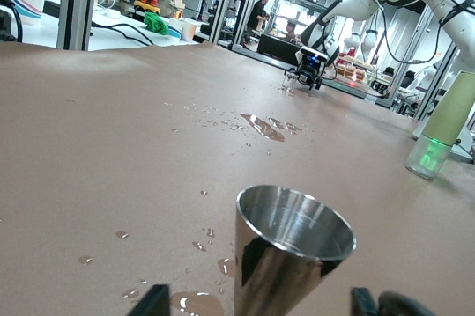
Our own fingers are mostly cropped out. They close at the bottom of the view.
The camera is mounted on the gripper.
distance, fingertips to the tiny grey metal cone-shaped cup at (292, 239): 4 cm
